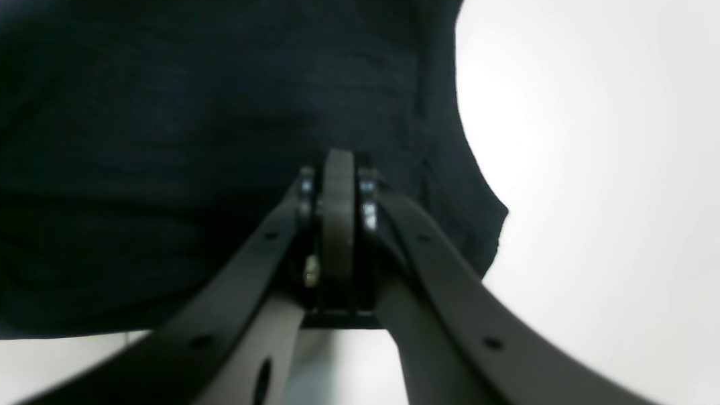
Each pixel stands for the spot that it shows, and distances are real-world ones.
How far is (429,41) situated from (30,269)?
227 mm

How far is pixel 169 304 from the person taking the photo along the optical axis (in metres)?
0.174

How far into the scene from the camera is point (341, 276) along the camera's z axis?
93 millimetres

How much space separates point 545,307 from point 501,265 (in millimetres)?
37

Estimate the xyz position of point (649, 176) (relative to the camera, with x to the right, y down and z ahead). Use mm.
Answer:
(175, -16, 229)

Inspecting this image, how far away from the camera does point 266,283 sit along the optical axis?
7.1 centimetres

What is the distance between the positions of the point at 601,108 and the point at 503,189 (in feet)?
0.259

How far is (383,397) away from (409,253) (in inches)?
5.98

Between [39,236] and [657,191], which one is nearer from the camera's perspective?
[39,236]

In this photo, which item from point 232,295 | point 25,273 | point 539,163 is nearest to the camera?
point 232,295

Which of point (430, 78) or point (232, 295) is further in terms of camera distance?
point (430, 78)

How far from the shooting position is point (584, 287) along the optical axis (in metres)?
0.220

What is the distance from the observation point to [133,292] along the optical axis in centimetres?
17.0

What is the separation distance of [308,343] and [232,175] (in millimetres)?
96

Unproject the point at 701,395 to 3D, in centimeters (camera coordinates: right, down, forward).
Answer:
(21.4, 12.1, 23.2)

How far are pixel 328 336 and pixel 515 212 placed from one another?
125 mm

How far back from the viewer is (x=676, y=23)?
0.234 metres

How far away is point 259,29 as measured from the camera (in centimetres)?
18.7

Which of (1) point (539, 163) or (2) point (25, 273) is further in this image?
(1) point (539, 163)

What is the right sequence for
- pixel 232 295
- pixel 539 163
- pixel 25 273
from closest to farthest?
pixel 232 295 < pixel 25 273 < pixel 539 163

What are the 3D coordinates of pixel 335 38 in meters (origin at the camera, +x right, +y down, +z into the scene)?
(-0.013, -0.086, 0.193)

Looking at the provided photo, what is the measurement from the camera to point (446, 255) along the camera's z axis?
0.080 metres

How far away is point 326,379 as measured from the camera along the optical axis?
193 mm
